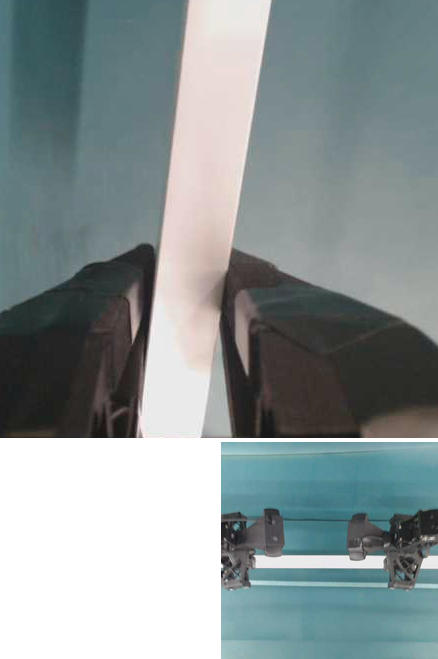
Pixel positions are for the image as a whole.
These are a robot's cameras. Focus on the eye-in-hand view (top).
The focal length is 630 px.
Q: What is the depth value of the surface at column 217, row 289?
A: 13.8 cm
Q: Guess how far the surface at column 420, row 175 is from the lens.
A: 32.9 cm
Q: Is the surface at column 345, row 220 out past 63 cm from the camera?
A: no
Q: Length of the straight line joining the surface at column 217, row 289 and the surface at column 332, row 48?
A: 20.6 cm
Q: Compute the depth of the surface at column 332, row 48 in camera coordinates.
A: 31.0 cm
